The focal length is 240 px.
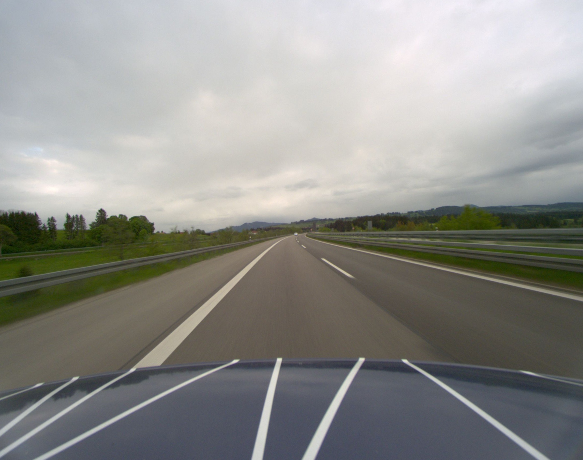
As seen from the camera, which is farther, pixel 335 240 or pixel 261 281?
pixel 335 240

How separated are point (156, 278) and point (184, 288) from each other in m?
2.69

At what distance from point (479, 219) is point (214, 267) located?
4807 centimetres

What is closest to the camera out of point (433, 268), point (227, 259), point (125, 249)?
point (433, 268)

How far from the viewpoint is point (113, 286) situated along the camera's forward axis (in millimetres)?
7719

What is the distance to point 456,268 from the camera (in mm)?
9510

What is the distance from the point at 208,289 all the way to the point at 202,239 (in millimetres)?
28125

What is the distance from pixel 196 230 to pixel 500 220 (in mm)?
49363

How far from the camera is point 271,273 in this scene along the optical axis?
10.1 m

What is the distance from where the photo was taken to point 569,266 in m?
6.24

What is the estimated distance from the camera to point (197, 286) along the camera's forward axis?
787cm

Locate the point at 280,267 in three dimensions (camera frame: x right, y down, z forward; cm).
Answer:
(-60, 184, 1179)

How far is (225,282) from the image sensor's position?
8.27 m

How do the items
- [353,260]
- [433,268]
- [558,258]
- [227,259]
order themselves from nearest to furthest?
[558,258] < [433,268] < [353,260] < [227,259]

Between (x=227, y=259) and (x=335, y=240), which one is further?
(x=335, y=240)

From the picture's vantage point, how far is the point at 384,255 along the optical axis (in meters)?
15.4

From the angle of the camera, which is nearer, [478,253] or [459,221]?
[478,253]

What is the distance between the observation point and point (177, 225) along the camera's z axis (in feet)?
90.9

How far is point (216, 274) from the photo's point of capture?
10.1 metres

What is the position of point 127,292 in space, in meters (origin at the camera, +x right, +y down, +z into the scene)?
(-5.23, 1.98, 7.41)

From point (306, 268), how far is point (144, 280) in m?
6.52

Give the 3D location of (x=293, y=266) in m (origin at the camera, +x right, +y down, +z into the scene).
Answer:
(0.04, 1.75, 11.63)

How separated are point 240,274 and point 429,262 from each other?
8.37 m
